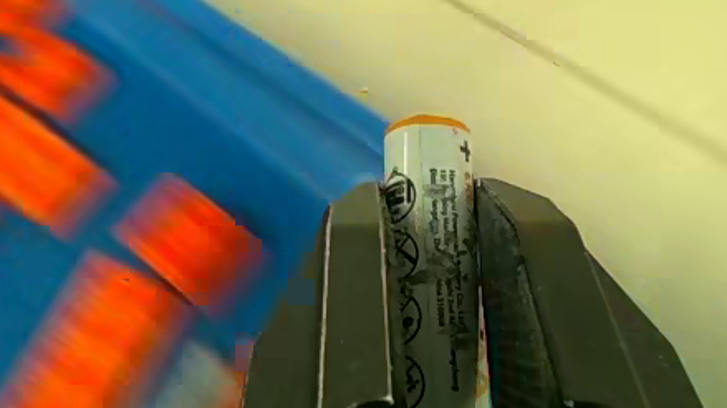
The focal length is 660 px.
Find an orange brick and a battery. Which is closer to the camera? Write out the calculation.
Orange brick: at (178, 229), depth ~ 23.1 cm
Battery: at (434, 282), depth ~ 8.9 cm
Depths: 8.9 < 23.1
Answer: battery
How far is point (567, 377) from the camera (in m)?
0.059
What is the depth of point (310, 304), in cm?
6.8
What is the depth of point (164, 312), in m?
0.218
